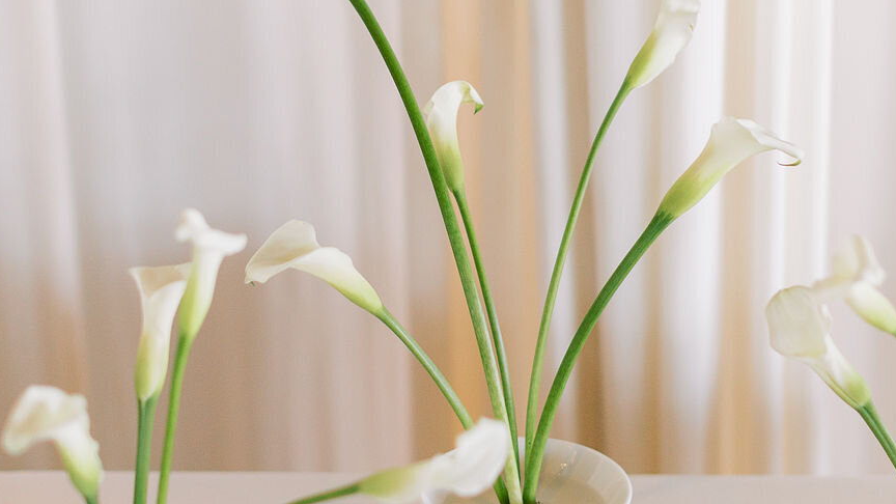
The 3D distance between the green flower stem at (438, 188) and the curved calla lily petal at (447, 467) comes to twenty-four centimetres.
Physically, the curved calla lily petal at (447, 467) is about seven centimetres in length.
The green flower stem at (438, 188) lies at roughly one hundred twelve centimetres from the camera.
